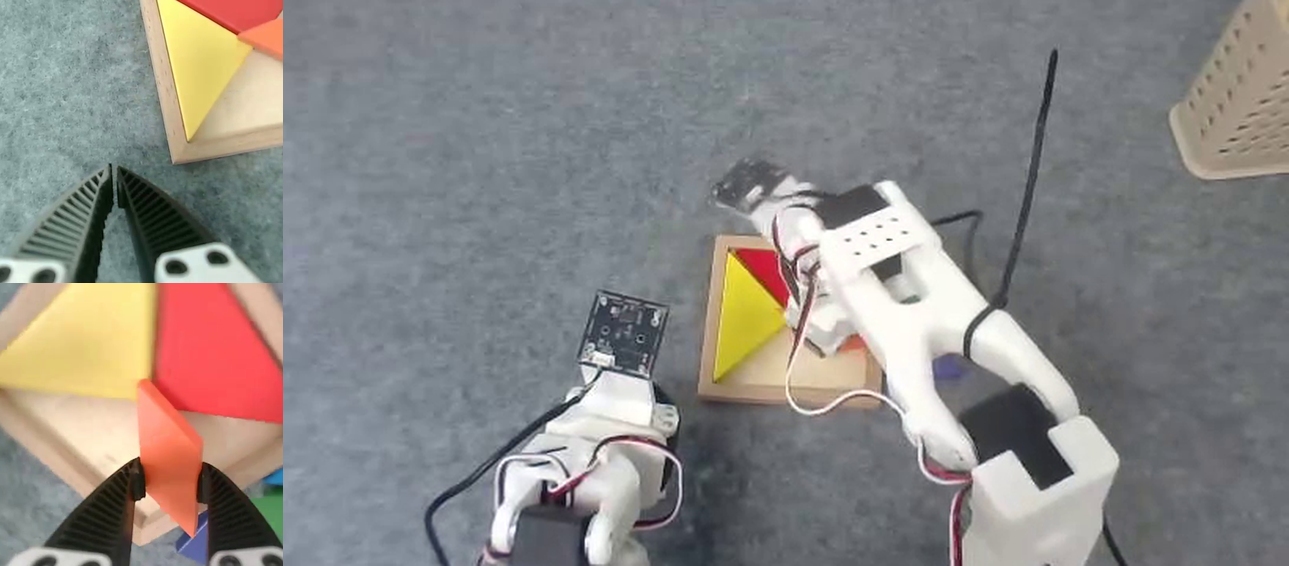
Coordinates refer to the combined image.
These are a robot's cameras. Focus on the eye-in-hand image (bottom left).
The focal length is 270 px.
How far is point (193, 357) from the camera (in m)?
0.107
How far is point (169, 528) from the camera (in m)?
0.143
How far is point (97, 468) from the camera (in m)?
0.137
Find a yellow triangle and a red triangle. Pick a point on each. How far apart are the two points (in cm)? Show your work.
Yellow triangle: pixel (90, 342), depth ≈ 10.5 cm
Red triangle: pixel (221, 361), depth ≈ 10.7 cm
Gap across the image ≈ 5.1 cm
Depth gap = 10.7 - 10.5 = 0.2 cm
Total distance = √(gap across the image² + depth gap²) = √(5.1² + 0.2²) = 5.1 cm
